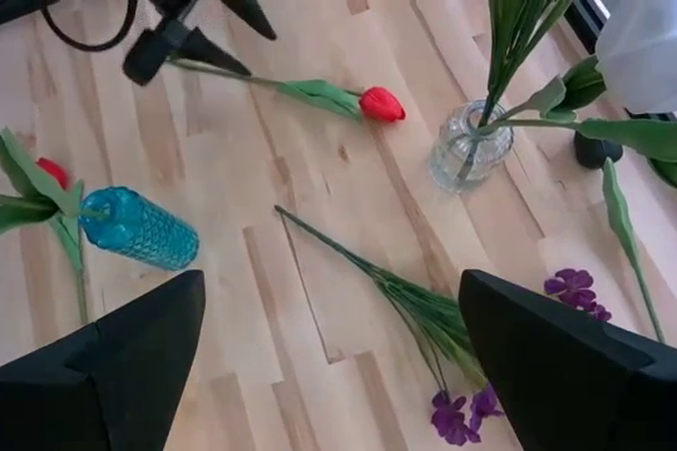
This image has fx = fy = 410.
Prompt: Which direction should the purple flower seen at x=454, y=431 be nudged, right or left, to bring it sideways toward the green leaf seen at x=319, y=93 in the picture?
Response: Left

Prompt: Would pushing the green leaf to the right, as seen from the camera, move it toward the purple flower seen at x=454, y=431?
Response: Yes

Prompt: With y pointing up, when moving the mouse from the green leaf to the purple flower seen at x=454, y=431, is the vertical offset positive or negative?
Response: Negative

